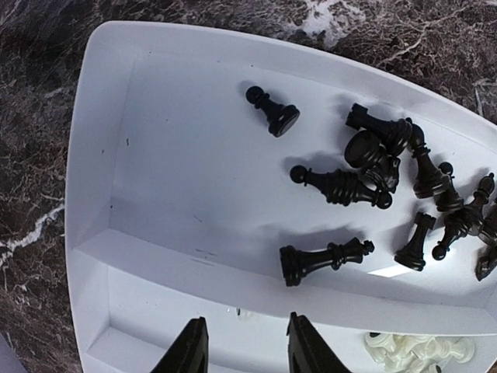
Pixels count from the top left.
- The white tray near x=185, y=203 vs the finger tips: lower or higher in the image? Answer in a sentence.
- The white tray near x=185, y=203 is higher in the image.
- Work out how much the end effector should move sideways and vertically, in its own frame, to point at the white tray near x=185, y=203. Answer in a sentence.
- Move the gripper 3.1 cm left and 2.7 cm up.
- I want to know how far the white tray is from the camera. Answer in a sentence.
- The white tray sits about 13.0 cm away.
